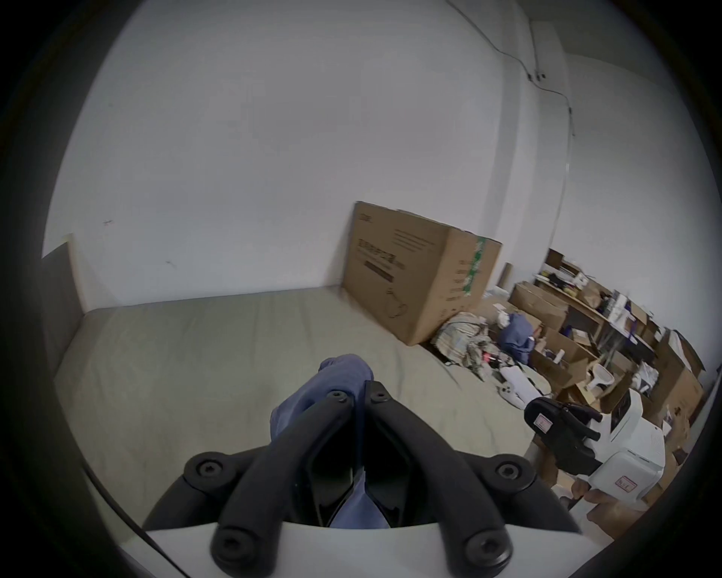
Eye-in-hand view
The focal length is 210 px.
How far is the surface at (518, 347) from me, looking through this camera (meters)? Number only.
0.87

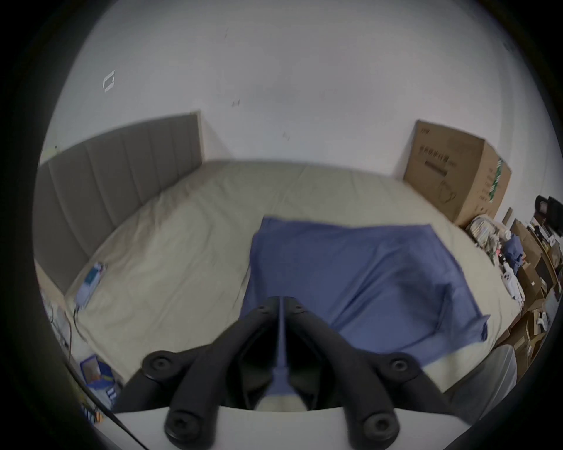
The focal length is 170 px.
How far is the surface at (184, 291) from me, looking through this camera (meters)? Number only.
0.28

